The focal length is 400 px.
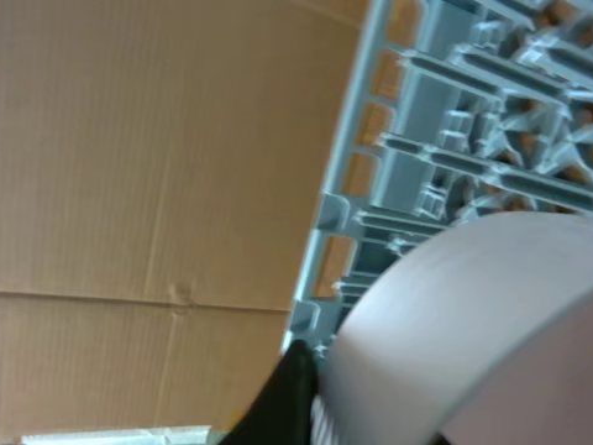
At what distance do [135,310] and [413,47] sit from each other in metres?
0.437

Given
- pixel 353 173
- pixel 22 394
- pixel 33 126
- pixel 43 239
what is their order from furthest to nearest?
pixel 22 394
pixel 43 239
pixel 33 126
pixel 353 173

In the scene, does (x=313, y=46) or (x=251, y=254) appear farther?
(x=251, y=254)

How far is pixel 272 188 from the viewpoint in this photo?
505mm

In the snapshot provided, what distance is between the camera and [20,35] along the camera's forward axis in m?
0.398

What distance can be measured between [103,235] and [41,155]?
0.103 m

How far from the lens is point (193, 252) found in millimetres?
510

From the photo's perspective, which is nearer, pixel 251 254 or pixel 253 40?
pixel 253 40

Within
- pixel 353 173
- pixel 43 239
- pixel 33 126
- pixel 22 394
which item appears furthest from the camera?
pixel 22 394

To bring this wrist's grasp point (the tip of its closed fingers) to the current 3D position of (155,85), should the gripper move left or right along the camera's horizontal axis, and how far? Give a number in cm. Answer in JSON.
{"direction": "left", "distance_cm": 15.6}

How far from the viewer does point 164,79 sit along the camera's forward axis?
43.7cm

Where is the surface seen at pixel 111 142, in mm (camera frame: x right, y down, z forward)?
(-196, -85, 446)

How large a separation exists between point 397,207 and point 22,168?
381 millimetres

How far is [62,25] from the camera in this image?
0.402m

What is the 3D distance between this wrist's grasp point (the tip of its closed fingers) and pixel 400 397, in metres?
0.035

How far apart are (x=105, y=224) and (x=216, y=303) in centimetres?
16.7

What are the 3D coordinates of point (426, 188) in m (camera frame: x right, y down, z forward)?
(0.107, -0.028, 0.322)

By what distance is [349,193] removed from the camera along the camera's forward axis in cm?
32.1

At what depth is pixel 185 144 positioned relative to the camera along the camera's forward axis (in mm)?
464

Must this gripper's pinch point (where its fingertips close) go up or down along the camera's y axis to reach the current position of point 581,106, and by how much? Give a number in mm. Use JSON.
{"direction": "up", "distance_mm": 100}

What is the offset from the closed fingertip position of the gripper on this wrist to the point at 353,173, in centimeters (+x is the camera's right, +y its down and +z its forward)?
(3.8, -7.3, 22.3)

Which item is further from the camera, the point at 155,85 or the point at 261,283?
the point at 261,283

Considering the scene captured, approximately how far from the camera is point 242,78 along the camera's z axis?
0.453m

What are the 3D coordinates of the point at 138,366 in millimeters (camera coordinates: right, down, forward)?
(-206, 190, 546)

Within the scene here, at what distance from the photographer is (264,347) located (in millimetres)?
586

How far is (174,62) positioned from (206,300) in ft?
0.954
